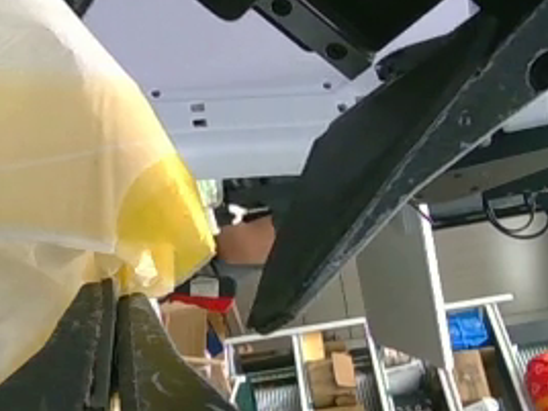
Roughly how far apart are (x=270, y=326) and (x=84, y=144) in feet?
0.23

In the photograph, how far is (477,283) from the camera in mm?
4665

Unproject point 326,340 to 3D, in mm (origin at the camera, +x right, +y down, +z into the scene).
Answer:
(263, 723, 4385)

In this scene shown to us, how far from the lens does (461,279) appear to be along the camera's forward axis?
4674mm

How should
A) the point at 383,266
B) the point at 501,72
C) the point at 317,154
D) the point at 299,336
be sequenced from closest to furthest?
the point at 501,72
the point at 317,154
the point at 383,266
the point at 299,336

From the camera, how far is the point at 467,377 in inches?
169.02

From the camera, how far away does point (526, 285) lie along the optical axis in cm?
466.8

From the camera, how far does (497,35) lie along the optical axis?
177 mm

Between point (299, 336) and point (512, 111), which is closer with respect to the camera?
point (512, 111)

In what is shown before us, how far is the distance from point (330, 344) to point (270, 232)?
2799mm

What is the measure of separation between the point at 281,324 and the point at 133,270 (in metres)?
0.06

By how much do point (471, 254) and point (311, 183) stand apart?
466.0 centimetres

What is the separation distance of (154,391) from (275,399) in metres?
4.28

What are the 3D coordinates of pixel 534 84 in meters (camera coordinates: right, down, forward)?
(0.054, -0.025, 0.179)

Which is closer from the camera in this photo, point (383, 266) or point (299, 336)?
point (383, 266)

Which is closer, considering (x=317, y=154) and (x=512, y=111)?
(x=512, y=111)

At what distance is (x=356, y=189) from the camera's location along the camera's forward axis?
0.18 m

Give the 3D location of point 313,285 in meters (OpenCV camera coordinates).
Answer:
(0.008, 0.017, 0.176)

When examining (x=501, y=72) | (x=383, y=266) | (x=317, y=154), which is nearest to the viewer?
(x=501, y=72)

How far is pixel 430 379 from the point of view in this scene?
4.34m

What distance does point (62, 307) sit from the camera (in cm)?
14.1

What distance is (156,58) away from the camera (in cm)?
83.4

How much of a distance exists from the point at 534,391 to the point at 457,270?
2.750 feet
